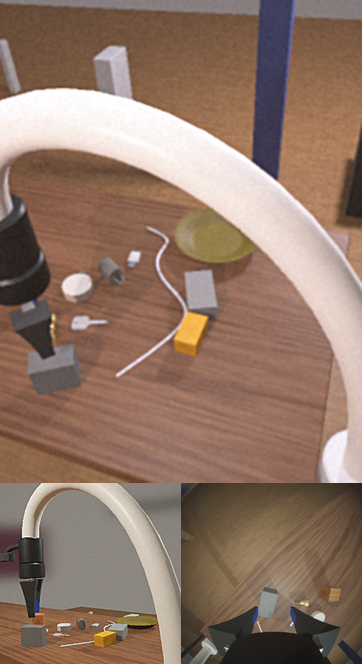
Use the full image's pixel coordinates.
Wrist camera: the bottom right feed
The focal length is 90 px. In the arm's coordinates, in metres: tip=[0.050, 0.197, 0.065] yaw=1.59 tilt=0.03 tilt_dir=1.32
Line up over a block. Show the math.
Block: at (267, 602)
Where the gripper would land: (273, 605)
Error right in the image: about -0.013 m
Error up in the image: about 0.007 m
Image right, in the arm's axes = (cos(yaw), sin(yaw)) = (cos(1.59), sin(1.59)) = (-0.019, 1.000)
Image up, in the arm's axes = (-sin(yaw), cos(yaw)) = (-1.000, -0.019)
Move = error right * image right + error up * image up = -0.013 * (-0.019, 1.000) + 0.007 * (-1.000, -0.019) = (-0.007, -0.013) m
Goal = tip + move = (0.050, 0.197) + (-0.007, -0.013) = (0.043, 0.184) m
Distance to move = sqrt((-0.007)^2 + (-0.013)^2) = 0.015 m
Lined up already (within 0.02 m)? 0.015 < 0.02, so yes
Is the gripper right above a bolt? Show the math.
Bolt: at (300, 602)
Where the gripper would land: (273, 605)
Error right in the image: about 0.076 m
Error up in the image: about -0.009 m, after correcting for the viewing angle (in raw pixels, the point is above the landing spot)
Image right, in the arm's axes = (cos(yaw), sin(yaw)) = (cos(1.59), sin(1.59)) = (-0.019, 1.000)
Image up, in the arm's axes = (-sin(yaw), cos(yaw)) = (-1.000, -0.019)
Move = error right * image right + error up * image up = 0.076 * (-0.019, 1.000) + (-0.009) * (-1.000, -0.019) = (0.008, 0.076) m
Goal = tip + move = (0.050, 0.197) + (0.008, 0.076) = (0.058, 0.273) m
Distance to move = sqrt(0.008^2 + 0.076^2) = 0.076 m
Lined up (within 0.02 m)? 0.076 >= 0.02, so no
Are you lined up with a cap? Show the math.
Cap: at (318, 615)
Where the gripper would land: (273, 605)
Error right in the image: about 0.141 m
Error up in the image: about -0.061 m
Image right, in the arm's axes = (cos(yaw), sin(yaw)) = (cos(1.59), sin(1.59)) = (-0.019, 1.000)
Image up, in the arm's axes = (-sin(yaw), cos(yaw)) = (-1.000, -0.019)
Move = error right * image right + error up * image up = 0.141 * (-0.019, 1.000) + (-0.061) * (-1.000, -0.019) = (0.058, 0.142) m
Goal = tip + move = (0.050, 0.197) + (0.058, 0.142) = (0.108, 0.339) m
Distance to move = sqrt(0.058^2 + 0.142^2) = 0.153 m
Lined up (within 0.02 m)? 0.153 >= 0.02, so no
